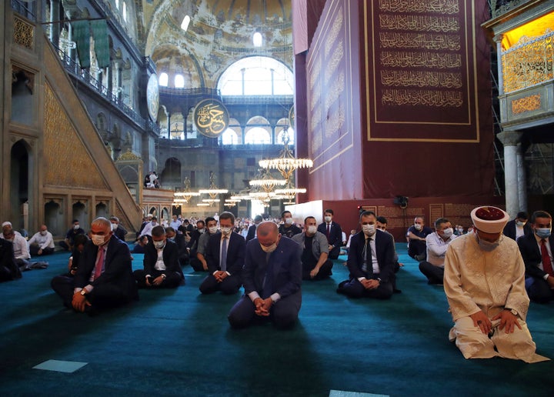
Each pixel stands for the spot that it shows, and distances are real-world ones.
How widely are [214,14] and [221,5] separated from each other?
67 cm

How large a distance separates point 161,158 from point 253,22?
984cm

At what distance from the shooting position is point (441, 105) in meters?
9.04

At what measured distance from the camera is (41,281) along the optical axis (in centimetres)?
463

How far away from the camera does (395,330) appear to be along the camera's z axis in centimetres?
258

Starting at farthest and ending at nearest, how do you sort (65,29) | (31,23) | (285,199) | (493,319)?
(285,199) > (65,29) > (31,23) > (493,319)

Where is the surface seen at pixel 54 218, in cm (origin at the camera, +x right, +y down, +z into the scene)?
(-464, 42, 863)

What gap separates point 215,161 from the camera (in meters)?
22.9

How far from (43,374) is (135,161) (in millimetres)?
10851

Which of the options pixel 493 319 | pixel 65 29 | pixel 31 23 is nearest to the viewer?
pixel 493 319

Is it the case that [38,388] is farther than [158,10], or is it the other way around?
[158,10]

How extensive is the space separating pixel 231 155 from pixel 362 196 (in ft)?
51.4

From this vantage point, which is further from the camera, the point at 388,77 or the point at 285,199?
the point at 285,199

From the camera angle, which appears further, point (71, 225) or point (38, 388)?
point (71, 225)

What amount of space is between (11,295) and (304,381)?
3.24 metres

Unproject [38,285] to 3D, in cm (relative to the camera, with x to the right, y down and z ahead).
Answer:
(-252, 92, 438)

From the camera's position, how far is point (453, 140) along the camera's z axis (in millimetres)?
9008

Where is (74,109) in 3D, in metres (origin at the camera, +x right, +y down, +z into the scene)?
(-4.28, -1.87, 8.74)

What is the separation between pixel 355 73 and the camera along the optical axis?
28.9 feet

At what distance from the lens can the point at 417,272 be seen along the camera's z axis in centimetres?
493

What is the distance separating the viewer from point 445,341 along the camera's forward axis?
91.4 inches

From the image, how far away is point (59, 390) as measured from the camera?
1732 millimetres

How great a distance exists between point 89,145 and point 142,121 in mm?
10290
